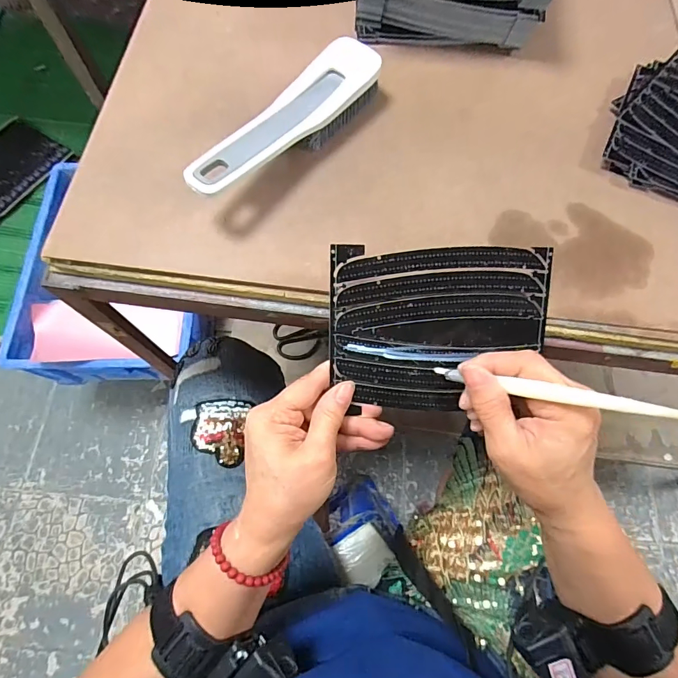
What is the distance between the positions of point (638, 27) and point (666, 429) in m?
0.668

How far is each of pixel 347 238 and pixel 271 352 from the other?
53.7cm

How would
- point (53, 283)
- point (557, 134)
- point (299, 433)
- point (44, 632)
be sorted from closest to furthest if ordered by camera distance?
point (299, 433) < point (53, 283) < point (557, 134) < point (44, 632)

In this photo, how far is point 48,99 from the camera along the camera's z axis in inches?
53.82

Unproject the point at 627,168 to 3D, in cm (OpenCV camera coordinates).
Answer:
(24.1, -14.2, 34.6)

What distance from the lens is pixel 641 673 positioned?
26.2 cm

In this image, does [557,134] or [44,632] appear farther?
[44,632]

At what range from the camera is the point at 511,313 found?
0.301 m

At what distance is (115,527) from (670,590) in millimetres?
1246

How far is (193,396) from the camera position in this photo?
0.480 meters

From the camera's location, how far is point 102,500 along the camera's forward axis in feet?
3.198

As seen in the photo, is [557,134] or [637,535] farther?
[637,535]

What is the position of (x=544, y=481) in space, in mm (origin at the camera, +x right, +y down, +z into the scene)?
(119, 82, 239)

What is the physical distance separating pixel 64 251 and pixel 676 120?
512 mm

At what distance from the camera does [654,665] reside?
257mm

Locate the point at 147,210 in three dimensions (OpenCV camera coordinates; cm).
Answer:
(-14.6, -9.8, 31.6)

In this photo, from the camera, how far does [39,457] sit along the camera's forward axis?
101.2 centimetres

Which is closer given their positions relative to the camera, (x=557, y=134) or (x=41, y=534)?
(x=557, y=134)

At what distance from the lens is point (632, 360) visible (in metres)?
0.323

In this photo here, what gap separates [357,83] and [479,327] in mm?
221

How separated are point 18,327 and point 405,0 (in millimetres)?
858

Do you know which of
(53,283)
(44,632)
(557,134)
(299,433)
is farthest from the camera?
(44,632)

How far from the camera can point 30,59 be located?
1330 millimetres
